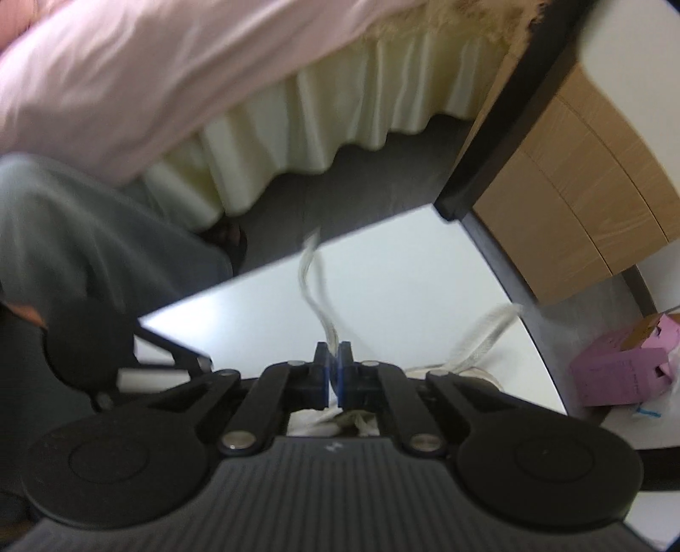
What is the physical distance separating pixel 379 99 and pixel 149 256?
0.46 m

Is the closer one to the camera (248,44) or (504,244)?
(248,44)

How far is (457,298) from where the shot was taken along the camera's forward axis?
0.840 ft

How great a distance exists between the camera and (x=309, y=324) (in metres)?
0.24

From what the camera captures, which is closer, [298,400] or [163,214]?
[298,400]

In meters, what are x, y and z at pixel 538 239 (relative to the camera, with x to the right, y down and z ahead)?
(0.426, -0.071, 0.550)

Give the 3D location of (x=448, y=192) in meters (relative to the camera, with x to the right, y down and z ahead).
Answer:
(0.106, -0.073, 0.267)

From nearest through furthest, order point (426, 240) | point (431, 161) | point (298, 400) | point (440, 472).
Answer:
point (440, 472) < point (298, 400) < point (426, 240) < point (431, 161)

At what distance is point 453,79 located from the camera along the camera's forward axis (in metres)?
0.56

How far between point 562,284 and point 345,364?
0.64 metres

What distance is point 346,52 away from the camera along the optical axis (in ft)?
1.29

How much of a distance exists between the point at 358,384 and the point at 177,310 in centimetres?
20.0

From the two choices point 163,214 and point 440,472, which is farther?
point 163,214

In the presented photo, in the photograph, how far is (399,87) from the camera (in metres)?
0.52

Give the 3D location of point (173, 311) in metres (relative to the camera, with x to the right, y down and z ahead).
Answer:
(-0.133, 0.031, 0.244)

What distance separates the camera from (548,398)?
0.728 feet

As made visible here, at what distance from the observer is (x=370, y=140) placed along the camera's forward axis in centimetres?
60.0

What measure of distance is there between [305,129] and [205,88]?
20.1cm

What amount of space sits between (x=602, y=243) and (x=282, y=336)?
0.54m

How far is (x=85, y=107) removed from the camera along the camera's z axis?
0.829ft

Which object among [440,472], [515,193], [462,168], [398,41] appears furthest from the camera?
[515,193]

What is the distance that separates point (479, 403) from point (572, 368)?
822 mm

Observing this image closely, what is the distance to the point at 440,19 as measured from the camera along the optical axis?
39.8 centimetres
